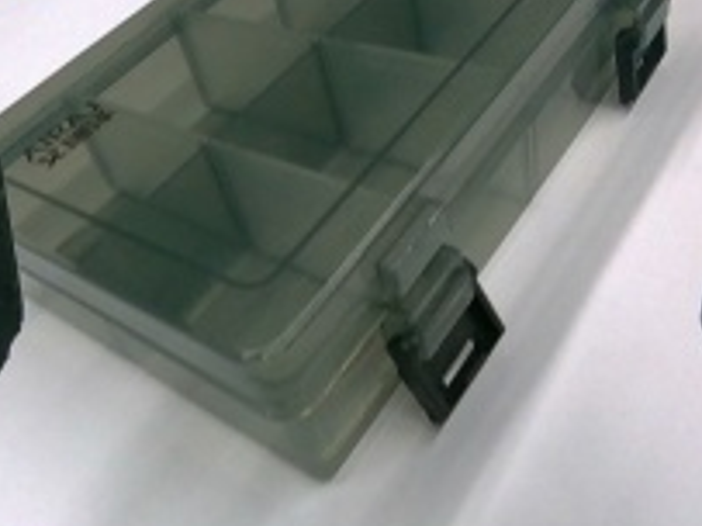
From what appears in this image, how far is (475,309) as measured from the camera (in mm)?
172

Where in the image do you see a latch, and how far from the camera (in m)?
[440, 344], 0.163 m

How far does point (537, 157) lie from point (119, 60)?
13.3 cm

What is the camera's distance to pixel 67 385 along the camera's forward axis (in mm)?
200

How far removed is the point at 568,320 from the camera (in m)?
0.184

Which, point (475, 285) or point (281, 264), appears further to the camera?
point (475, 285)

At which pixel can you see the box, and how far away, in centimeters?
(319, 133), 22.5 centimeters

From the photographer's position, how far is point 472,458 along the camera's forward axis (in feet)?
0.539

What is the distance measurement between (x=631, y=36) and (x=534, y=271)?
0.243 feet

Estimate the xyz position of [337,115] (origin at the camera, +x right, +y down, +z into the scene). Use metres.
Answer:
(-0.004, -0.045, 0.227)

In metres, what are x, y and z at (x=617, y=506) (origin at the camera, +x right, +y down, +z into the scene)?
(0.052, 0.047, 0.152)

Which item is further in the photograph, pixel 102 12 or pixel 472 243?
pixel 102 12

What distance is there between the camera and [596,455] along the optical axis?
160 mm

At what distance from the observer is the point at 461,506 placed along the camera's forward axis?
158mm

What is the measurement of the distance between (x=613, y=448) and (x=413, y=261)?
58 millimetres

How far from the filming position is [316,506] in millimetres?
164

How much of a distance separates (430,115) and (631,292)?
0.217ft

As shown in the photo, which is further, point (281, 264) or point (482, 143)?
point (482, 143)

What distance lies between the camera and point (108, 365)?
0.202 meters
